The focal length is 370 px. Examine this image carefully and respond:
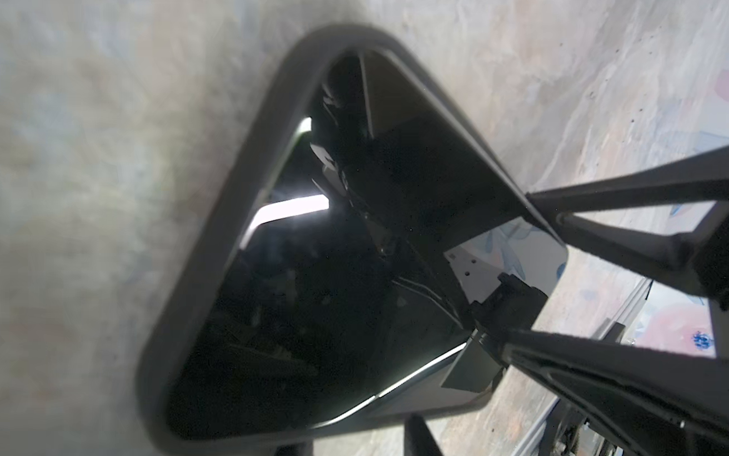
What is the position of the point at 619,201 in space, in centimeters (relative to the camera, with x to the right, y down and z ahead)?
(8.8, -0.9, 13.1)

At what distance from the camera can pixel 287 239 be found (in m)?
0.067

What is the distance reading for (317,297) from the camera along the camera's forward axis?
0.246ft

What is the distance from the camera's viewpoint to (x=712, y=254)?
137mm

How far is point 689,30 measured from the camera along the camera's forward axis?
0.269 m

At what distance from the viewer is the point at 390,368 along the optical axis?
3.81 inches

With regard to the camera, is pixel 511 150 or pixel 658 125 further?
pixel 658 125

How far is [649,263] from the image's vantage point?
0.493 feet

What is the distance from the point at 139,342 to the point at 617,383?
0.393ft

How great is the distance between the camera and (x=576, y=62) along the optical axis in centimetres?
14.9

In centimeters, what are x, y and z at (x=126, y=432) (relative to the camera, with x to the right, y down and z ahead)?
(-4.1, 3.3, 6.3)

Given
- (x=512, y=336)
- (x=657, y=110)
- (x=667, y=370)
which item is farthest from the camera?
(x=657, y=110)

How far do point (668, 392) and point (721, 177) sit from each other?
6.6cm

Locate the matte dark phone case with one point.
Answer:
[236, 202]

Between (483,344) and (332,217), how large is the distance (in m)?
0.079

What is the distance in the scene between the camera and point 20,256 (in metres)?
0.046

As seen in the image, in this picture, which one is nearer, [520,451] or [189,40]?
[189,40]

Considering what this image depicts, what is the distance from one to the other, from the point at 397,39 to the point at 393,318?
0.196 feet
